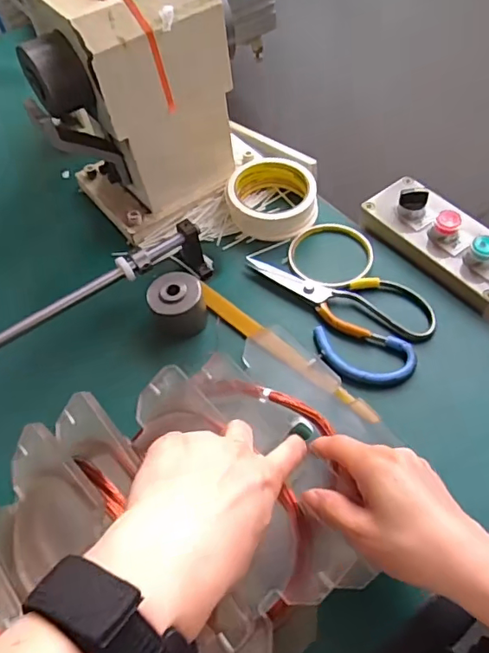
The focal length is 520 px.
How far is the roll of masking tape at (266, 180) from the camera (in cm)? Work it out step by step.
Edge pixels: (225, 199), (317, 199)
Real size ≈ 9.9 cm
Apparent size = 317 - 225 = 92 px
Depth = focal length * real size / apparent size = 520 * 9.9 / 92 = 56.0 cm
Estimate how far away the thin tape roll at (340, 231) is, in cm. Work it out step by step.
Edge pixels: (287, 254), (374, 254)
Real size ≈ 8.9 cm
Apparent size = 374 - 287 = 87 px
Depth = focal length * real size / apparent size = 520 * 8.9 / 87 = 53.2 cm
